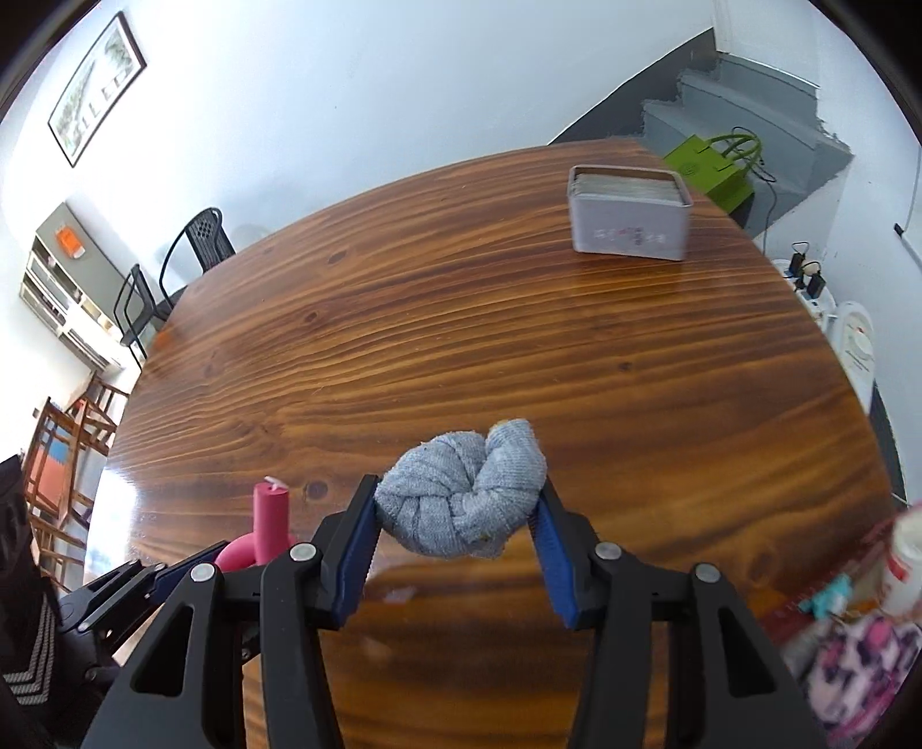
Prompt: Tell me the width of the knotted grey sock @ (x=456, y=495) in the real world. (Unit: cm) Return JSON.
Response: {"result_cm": 5.2}

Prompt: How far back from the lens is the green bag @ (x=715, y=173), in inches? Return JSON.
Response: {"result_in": 24.5}

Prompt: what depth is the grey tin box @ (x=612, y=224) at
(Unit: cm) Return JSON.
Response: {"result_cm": 25.6}

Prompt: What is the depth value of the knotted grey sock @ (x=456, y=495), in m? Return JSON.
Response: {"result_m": 0.102}

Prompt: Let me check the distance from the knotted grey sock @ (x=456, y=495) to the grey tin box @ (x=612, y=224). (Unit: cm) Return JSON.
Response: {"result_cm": 26.9}

